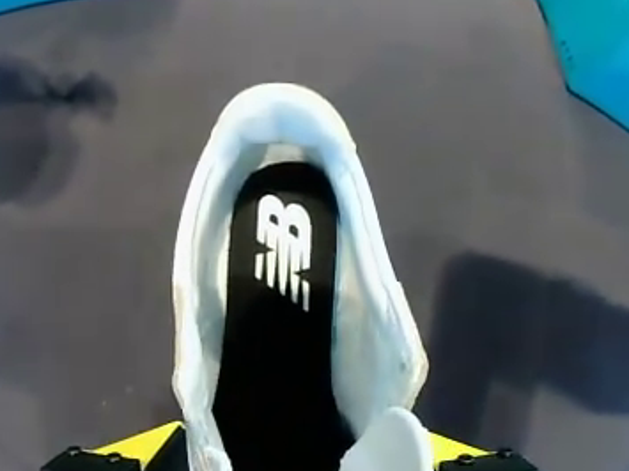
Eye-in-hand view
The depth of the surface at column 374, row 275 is 14.6 centimeters.
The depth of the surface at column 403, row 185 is 26.0 centimeters.
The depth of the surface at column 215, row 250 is 17.3 centimeters.
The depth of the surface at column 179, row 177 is 24.1 centimeters.
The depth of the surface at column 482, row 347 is 23.9 centimeters.
